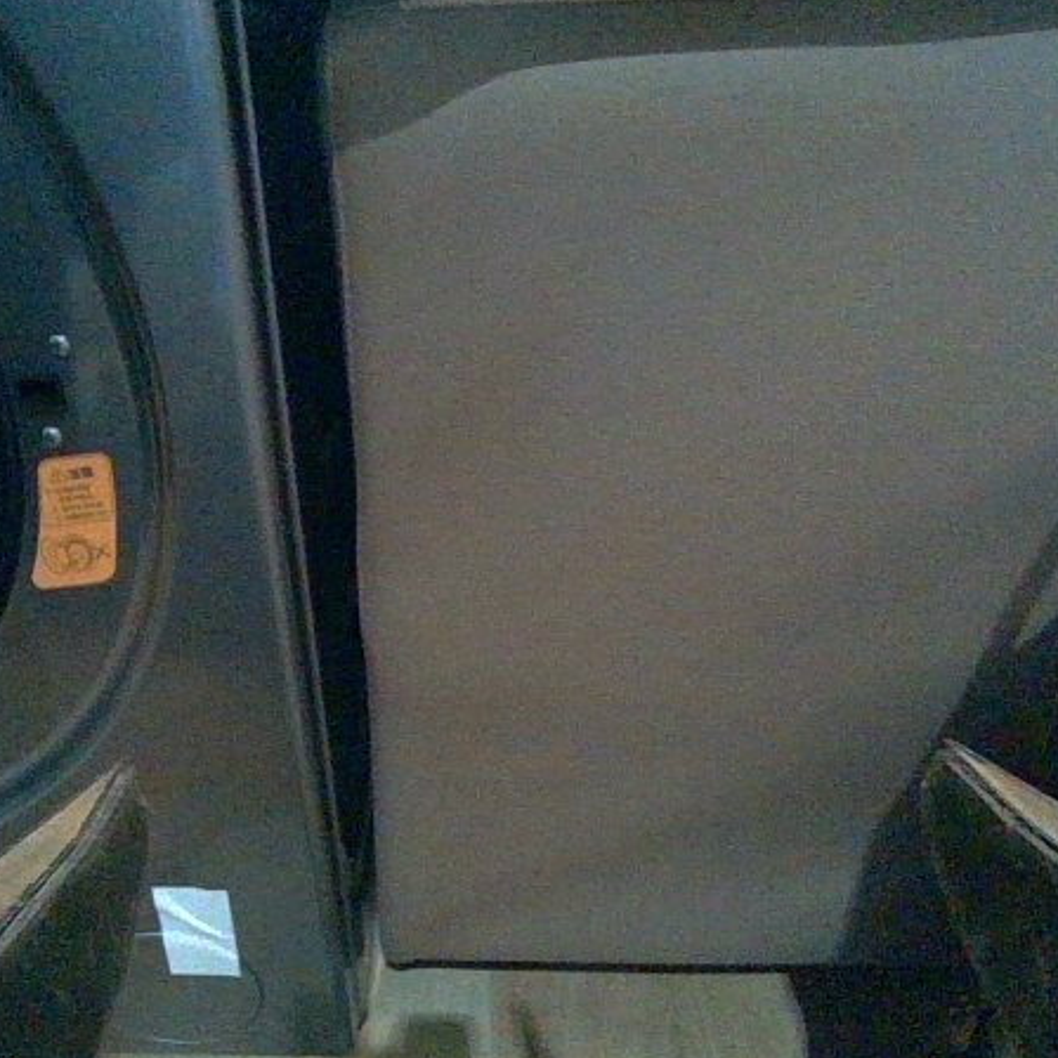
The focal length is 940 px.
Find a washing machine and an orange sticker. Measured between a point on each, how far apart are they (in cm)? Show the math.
Washing machine: at (192, 459), depth ≈ 38.6 cm
Orange sticker: at (74, 523), depth ≈ 40.5 cm
Offset across the image ≈ 6.2 cm
Depth offset = 40.5 − 38.6 = 1.9 cm
Total distance = √(offset across the image² + depth offset²) = √(6.2² + 1.9²) = 6.5 cm
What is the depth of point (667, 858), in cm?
52.2
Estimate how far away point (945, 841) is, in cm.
9.6
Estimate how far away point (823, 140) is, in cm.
32.4
